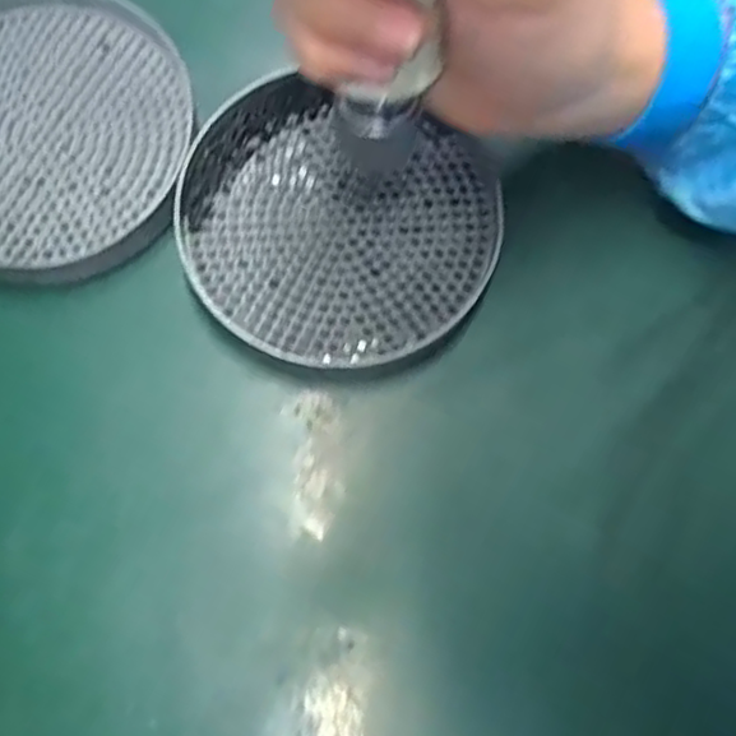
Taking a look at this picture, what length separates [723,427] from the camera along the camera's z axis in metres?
0.329

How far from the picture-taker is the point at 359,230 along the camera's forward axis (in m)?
0.306

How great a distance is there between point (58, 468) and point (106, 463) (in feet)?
0.056

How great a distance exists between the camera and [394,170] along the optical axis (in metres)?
0.308

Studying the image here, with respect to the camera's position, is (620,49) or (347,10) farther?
(620,49)

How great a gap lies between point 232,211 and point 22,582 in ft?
0.497

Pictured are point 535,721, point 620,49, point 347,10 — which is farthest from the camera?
point 535,721

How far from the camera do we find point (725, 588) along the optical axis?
1.059ft

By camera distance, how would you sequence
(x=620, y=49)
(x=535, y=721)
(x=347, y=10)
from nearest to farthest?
(x=347, y=10) → (x=620, y=49) → (x=535, y=721)

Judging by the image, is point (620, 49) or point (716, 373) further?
point (716, 373)

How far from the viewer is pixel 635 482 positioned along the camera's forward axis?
330 mm

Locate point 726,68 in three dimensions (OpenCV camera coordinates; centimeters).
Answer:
(10.6, -8.8, 25.7)

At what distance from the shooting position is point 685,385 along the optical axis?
0.329 m

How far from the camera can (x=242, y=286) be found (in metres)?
0.298

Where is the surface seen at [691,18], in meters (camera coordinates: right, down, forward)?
(0.094, -0.101, 0.253)

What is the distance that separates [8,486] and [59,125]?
0.138m

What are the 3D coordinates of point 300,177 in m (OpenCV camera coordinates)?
(-0.026, -0.070, 0.309)

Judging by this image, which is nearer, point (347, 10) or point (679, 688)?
point (347, 10)

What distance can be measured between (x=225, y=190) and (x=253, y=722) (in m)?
0.190

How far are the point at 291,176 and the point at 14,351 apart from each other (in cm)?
12.2

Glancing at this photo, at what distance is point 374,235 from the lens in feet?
1.004

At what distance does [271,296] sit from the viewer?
0.297 m

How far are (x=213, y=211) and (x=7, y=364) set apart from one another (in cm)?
9.5
